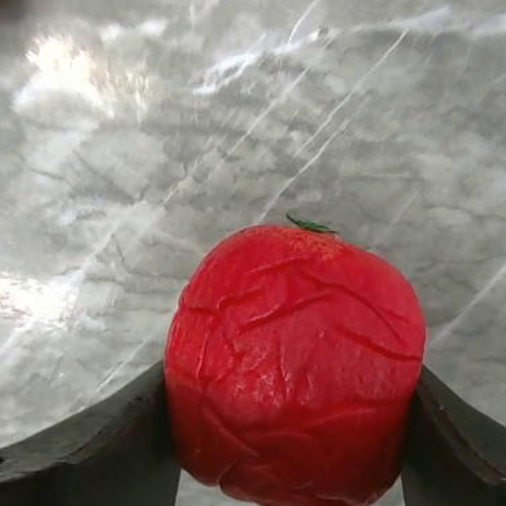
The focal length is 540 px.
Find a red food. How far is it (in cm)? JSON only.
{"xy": [293, 357], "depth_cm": 10.6}
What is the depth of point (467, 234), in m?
0.18
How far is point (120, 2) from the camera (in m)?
0.14
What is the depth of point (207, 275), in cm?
11.5
